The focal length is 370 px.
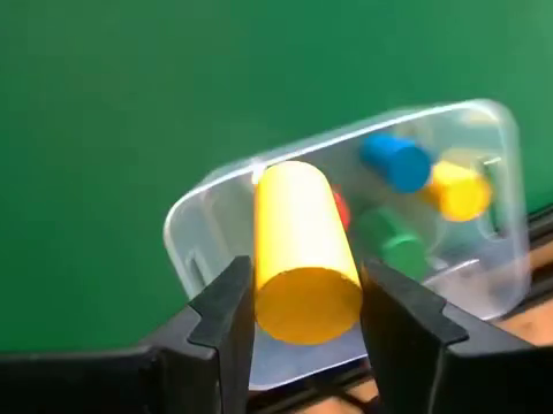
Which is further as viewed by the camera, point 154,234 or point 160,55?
point 154,234

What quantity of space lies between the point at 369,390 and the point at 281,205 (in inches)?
11.24

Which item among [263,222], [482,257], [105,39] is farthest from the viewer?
[482,257]

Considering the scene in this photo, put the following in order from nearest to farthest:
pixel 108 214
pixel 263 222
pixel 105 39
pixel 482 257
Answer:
pixel 263 222 → pixel 105 39 → pixel 108 214 → pixel 482 257

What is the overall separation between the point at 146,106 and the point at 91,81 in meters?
0.04

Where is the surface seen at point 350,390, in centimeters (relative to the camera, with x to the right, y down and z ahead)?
(6.6, 16.5, 33.5)

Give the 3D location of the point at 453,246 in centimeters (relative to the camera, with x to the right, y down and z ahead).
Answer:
(14.9, 3.4, 31.7)

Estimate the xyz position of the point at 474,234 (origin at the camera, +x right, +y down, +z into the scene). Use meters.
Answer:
(0.165, 0.023, 0.314)

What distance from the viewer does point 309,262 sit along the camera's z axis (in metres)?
0.09

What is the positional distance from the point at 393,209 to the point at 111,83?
0.23 m

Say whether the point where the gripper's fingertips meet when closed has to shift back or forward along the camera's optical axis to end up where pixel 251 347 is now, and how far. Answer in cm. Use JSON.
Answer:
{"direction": "back", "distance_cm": 1.8}

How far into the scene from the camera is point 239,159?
281 millimetres

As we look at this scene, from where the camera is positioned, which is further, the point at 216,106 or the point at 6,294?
the point at 6,294

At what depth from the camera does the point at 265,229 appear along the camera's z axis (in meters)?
0.11

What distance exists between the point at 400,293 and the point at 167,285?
0.26m

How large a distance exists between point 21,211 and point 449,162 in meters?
0.30

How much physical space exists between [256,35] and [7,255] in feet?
0.82

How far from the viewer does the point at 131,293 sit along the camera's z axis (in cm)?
30.7

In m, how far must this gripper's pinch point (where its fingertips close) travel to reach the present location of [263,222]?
0.02

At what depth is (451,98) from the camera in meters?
0.28

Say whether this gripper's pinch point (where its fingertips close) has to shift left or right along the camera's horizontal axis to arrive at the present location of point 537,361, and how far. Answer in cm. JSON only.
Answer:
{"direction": "right", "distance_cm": 1.9}

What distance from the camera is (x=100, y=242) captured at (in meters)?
0.29

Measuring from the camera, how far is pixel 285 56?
10.33 inches

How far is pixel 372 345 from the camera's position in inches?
3.53

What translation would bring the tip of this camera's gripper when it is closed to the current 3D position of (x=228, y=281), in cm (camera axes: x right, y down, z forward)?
(-2.1, -0.2, -2.2)

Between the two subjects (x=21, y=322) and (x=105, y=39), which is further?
(x=21, y=322)

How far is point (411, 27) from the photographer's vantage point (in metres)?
0.26
